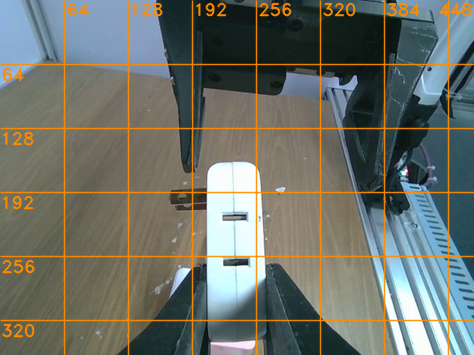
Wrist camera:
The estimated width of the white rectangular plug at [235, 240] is 1.6 cm.
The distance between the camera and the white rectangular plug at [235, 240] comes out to 8.1 cm.
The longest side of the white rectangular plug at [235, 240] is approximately 5.1 cm.
